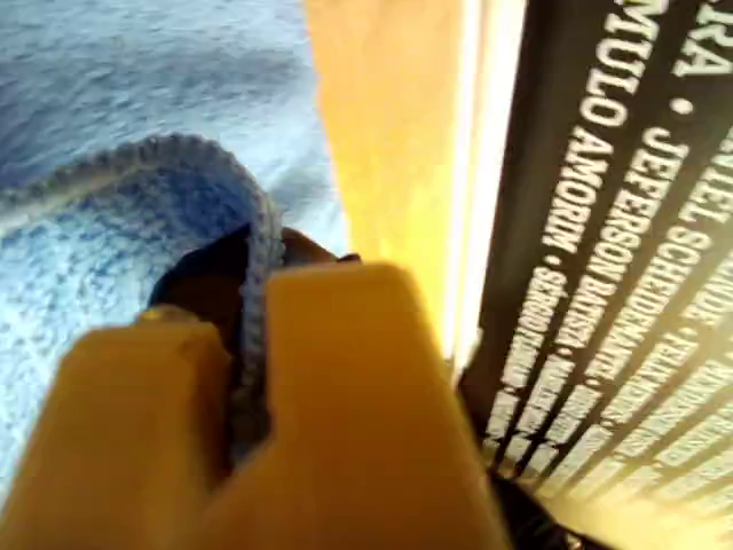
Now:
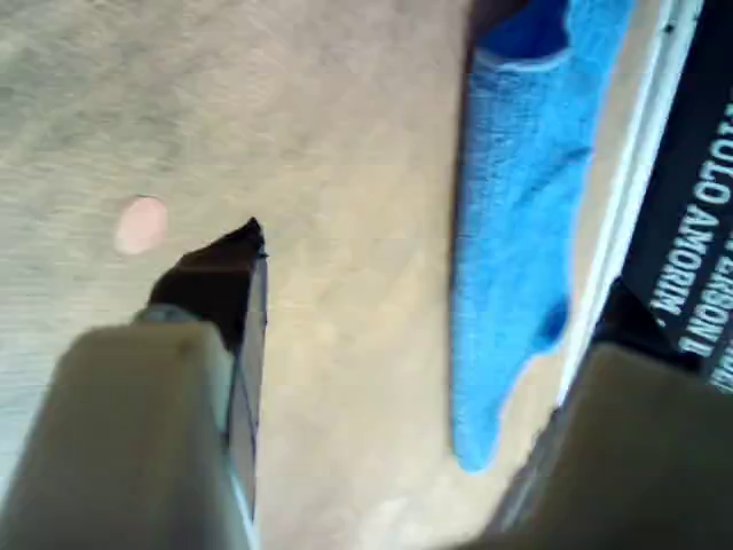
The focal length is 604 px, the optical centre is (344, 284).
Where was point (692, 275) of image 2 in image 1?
[586, 211]
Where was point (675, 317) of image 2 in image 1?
[570, 255]
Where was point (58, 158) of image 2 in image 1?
out of view
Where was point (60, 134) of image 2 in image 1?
out of view
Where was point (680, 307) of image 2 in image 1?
[576, 245]
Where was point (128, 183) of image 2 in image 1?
out of view
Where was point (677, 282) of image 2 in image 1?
[569, 218]
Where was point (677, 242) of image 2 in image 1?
[564, 173]
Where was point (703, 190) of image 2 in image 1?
[592, 110]
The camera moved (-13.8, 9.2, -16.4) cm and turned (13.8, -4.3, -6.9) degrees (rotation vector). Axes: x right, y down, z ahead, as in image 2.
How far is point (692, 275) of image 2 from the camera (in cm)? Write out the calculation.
Match in image 1: (586, 211)
Lens distortion: small
With the camera's turn undone = (586, 211) rotated by (-13.8, 4.3, 6.9) degrees = (640, 391)
Disparity in y = 391 − 275 = 116 px
Pixels from centre = 391 − 284 = 107 px
Depth = (focal length × move down − pixels from centre × move ahead) / disparity = (604 × 9.2 − 107 × (-16.4)) / 116 = (5556.8 − (-1754.8)) / 116 = 7311.6 / 116 = 63.0 cm
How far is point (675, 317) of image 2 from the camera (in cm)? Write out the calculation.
Match in image 1: (570, 255)
Lens distortion: small
With the camera's turn undone = (570, 255) rotated by (-13.8, 4.3, 6.9) degrees = (622, 435)
Disparity in y = 435 − 317 = 118 px
Pixels from centre = 435 − 284 = 151 px
Depth = (focal length × move down − pixels from centre × move ahead) / disparity = (604 × 9.2 − 151 × (-16.4)) / 118 = (5556.8 − (-2476.4)) / 118 = 8033.2 / 118 = 68.1 cm
